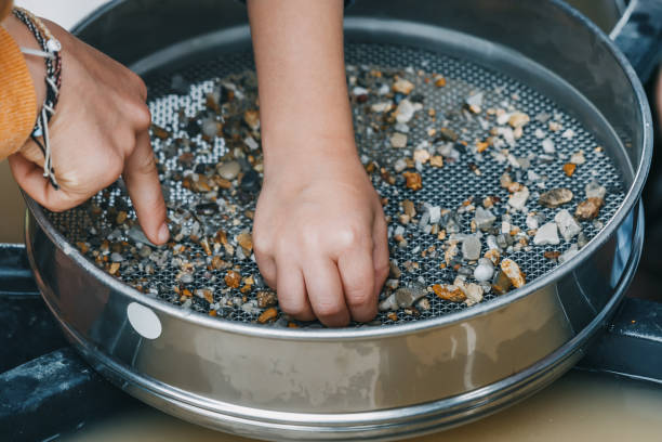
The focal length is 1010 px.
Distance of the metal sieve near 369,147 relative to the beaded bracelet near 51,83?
19.7 centimeters

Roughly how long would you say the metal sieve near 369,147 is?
30.1 centimeters

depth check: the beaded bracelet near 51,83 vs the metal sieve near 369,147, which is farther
the metal sieve

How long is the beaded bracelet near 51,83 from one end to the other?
6.7 centimeters

